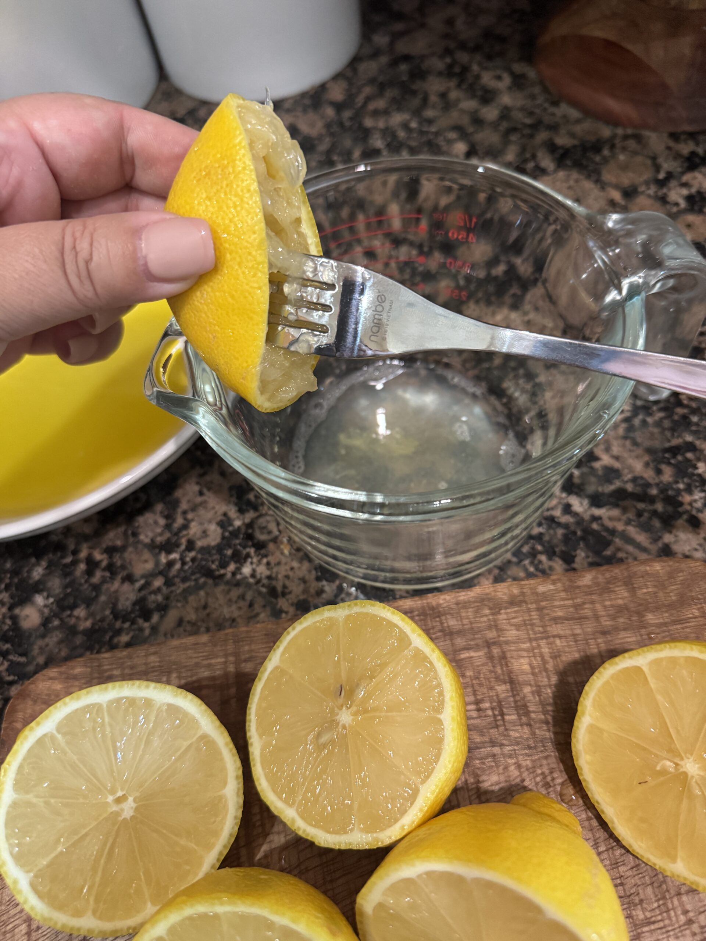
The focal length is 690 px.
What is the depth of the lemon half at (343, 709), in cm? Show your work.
Endpoints: (357, 601), (357, 849)
True size ≈ 6.3 cm
Apparent size = 849 - 601 = 248 px
Distance from the camera = focal length · true size / apparent size = 690 · 6.3 / 248 = 17.5 cm
